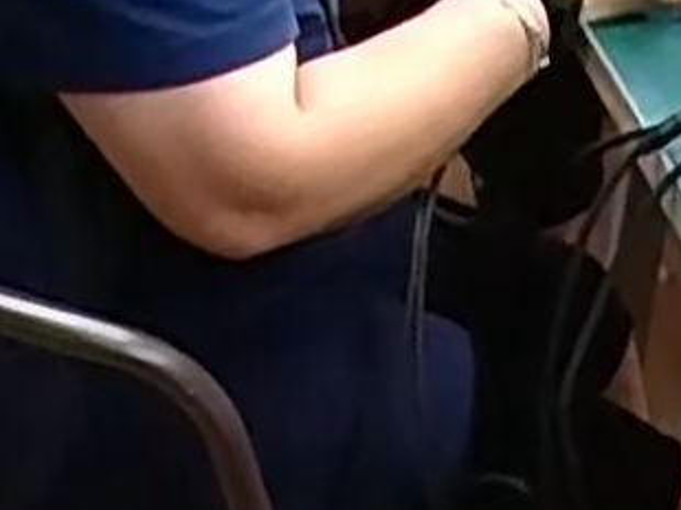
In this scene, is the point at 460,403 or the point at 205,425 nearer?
the point at 205,425

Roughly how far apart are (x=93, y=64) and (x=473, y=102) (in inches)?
7.89

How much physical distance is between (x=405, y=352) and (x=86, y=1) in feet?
0.93

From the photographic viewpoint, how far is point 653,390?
51.55 inches

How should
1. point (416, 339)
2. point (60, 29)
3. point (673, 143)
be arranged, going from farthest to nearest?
point (416, 339), point (60, 29), point (673, 143)

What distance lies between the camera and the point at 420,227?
0.91 m

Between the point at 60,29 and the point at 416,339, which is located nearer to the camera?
the point at 60,29

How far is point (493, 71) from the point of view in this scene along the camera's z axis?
83.9cm

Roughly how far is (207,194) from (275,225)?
0.04 metres

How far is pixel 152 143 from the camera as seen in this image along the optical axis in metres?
0.78

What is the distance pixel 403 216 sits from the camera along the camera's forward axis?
34.76 inches

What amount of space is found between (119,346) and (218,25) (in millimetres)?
173

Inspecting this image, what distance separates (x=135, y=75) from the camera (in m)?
0.82

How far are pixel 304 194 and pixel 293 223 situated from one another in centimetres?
2.1

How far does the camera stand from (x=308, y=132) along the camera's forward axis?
0.79 metres

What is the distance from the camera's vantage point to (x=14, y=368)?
32.62 inches

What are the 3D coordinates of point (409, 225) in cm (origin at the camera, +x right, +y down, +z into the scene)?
(4.0, -1.7, 90.0)

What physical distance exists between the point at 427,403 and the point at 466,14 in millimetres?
231

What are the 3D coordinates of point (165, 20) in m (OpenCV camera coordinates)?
(-0.083, -0.111, 0.754)

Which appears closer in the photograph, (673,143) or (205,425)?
(673,143)

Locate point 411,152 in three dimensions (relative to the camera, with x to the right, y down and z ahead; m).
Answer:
(0.038, -0.054, 0.831)

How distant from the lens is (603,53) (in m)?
0.96

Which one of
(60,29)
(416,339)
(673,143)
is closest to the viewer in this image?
(673,143)
